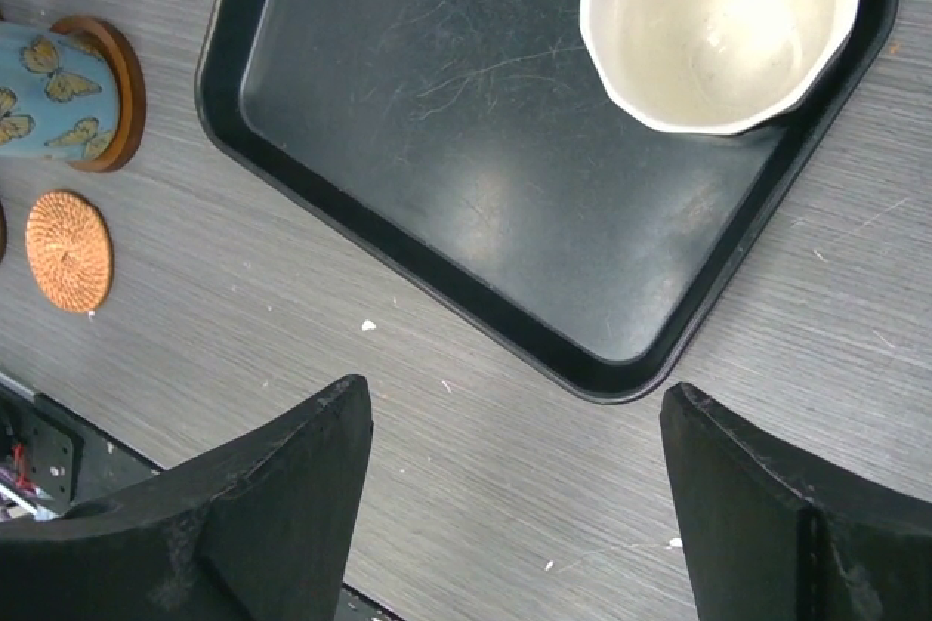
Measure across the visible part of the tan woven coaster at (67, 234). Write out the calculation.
Physical size ≈ 9.7 cm
Edge pixels: (50, 192), (88, 309)
Apparent size = sqrt((88 - 50)^2 + (309 - 192)^2) = 123 px
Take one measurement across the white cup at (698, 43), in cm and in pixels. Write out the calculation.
Physical size ≈ 7.8 cm
Edge pixels: (586, 43), (843, 43)
Apparent size = 843 - 586 = 257 px
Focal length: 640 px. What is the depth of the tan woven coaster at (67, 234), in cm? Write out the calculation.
Distance = focal length * physical size / apparent size = 640 * 9.7 / 123 = 50.5 cm
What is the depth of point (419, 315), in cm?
39.2
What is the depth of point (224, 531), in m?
0.078
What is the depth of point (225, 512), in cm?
7.8
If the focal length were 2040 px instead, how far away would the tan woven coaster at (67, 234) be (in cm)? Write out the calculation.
Distance = focal length * physical size / apparent size = 2040 * 9.7 / 123 = 160.9 cm
